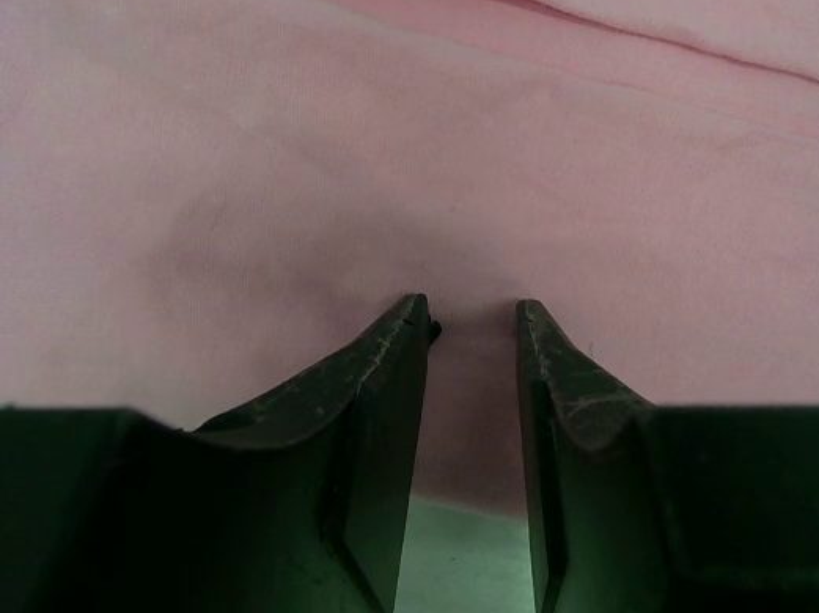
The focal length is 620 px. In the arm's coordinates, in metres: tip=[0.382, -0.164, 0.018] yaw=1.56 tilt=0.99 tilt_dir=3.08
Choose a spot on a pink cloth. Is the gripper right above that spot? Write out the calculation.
Pink cloth: pixel (242, 162)
Where the gripper would land: (468, 312)
Error right in the picture ≈ -0.056 m
Error up in the picture ≈ 0.036 m
Picture right, in the arm's axes = (cos(yaw), sin(yaw)) = (cos(1.56), sin(1.56)) = (0.011, 1.000)
Picture up, in the arm's axes = (-sin(yaw), cos(yaw)) = (-1.000, 0.011)
Move = error right * picture right + error up * picture up = -0.056 * (0.011, 1.000) + 0.036 * (-1.000, 0.011) = (-0.037, -0.056) m
New position = tip + move = (0.382, -0.164) + (-0.037, -0.056) = (0.345, -0.220) m
Distance to move = sqrt((-0.037)^2 + (-0.056)^2) = 0.067 m
Lined up (within 0.02 m)? 0.067 >= 0.02, so no
